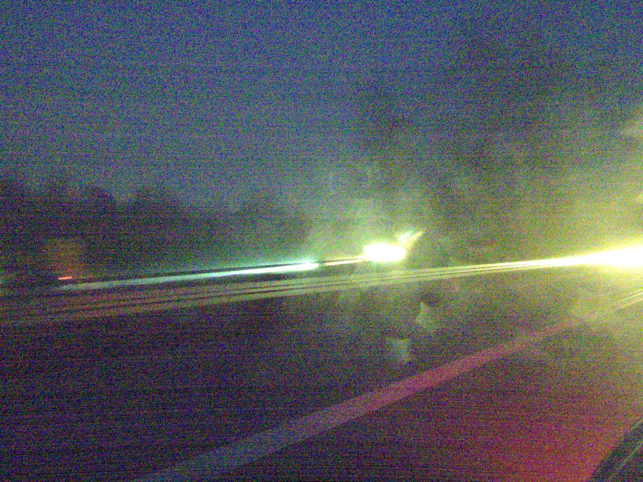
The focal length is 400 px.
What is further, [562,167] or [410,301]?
[562,167]

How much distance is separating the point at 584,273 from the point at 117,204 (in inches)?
2230

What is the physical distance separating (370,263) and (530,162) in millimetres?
39157

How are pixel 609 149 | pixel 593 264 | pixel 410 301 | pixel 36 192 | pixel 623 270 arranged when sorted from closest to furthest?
pixel 410 301
pixel 623 270
pixel 593 264
pixel 36 192
pixel 609 149

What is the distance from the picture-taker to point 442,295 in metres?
10.3

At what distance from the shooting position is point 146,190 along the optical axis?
2158 inches

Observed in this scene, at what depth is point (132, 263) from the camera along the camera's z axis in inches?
2052

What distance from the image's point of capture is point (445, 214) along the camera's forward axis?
4210 cm

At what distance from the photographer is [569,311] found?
26.5 feet

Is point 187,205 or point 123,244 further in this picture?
point 187,205

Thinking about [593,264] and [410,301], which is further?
[593,264]

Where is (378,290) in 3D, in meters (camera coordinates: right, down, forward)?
(1.42, 1.19, 10.05)

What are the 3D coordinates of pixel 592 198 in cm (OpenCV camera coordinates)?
(3194, -484, 4738)

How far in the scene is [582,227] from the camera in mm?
48616

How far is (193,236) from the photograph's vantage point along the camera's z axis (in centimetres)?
5679

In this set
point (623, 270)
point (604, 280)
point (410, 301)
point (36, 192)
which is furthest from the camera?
point (36, 192)

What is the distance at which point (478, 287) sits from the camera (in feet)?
40.5

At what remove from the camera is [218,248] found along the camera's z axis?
206 ft

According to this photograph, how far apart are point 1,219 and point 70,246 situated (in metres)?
13.1

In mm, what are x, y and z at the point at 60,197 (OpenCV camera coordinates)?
(-30772, -4976, 46604)

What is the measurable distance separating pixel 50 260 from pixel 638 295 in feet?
108

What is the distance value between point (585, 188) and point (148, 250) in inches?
2305

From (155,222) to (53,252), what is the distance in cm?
2882
